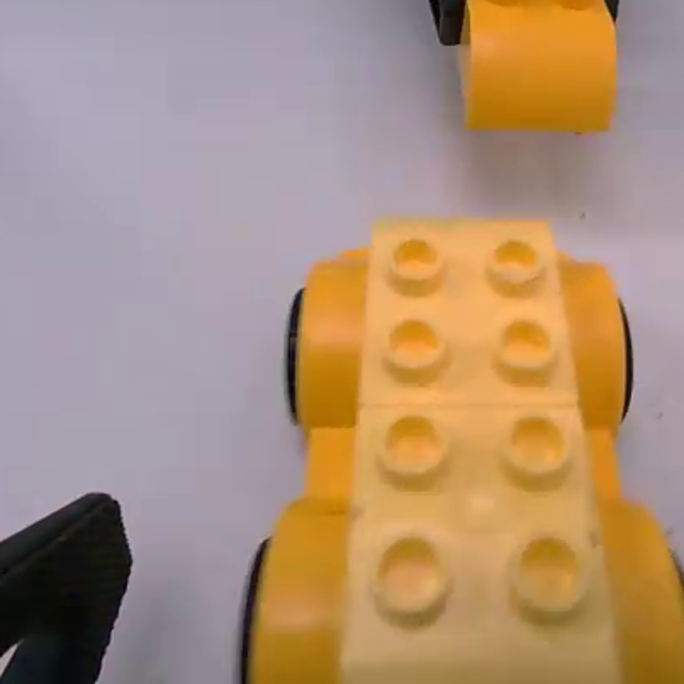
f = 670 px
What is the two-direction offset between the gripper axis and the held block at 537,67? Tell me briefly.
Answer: It's 0.019m to the right and 0.052m up.
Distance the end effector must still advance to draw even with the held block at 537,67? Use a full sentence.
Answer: The forward offset of the held block at 537,67 from the gripper's fingertips along the tool axis is 0.078m.
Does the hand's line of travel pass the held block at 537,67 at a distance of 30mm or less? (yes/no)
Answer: no
